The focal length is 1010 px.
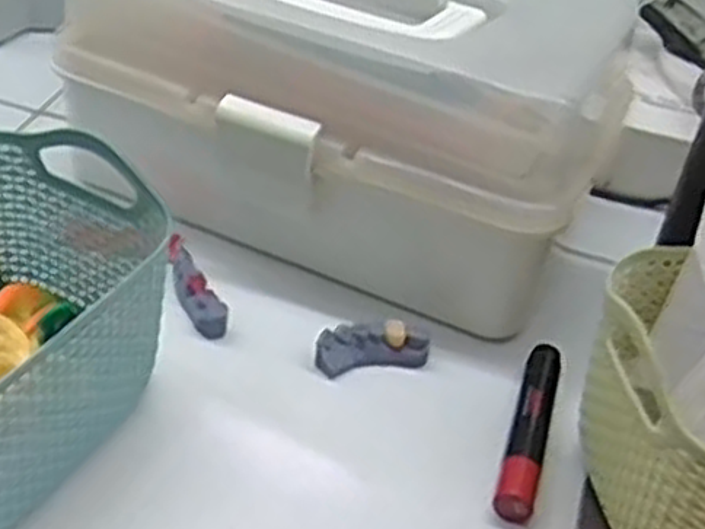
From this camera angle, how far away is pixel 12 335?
1.227 feet

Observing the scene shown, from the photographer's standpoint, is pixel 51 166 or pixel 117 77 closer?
pixel 51 166

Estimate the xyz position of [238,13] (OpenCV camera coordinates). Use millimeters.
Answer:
(-51, -111, 444)

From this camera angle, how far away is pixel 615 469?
369 mm

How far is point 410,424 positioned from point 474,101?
0.137 meters

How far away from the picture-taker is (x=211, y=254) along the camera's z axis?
49.2cm

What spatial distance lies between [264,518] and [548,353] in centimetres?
14.5

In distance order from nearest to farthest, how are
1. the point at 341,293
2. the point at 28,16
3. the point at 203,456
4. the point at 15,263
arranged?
the point at 203,456 < the point at 15,263 < the point at 341,293 < the point at 28,16

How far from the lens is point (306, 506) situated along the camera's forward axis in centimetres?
38.4

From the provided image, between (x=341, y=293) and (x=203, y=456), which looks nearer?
(x=203, y=456)

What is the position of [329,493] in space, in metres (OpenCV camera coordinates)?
(-0.009, 0.087, 0.390)

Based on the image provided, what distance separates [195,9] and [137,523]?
22.4 cm

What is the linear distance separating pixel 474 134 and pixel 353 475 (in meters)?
0.147

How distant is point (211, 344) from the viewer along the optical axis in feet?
1.461

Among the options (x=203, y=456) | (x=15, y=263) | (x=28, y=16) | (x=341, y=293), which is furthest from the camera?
(x=28, y=16)

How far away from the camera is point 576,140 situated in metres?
0.437

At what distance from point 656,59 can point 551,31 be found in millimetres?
108

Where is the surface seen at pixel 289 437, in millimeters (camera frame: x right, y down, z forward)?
(-25, 69, 406)

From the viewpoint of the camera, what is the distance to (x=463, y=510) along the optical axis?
39.6 cm

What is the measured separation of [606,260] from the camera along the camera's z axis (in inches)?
21.03

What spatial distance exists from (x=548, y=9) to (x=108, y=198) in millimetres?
250

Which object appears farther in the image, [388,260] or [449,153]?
[388,260]

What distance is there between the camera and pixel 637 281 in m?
0.399
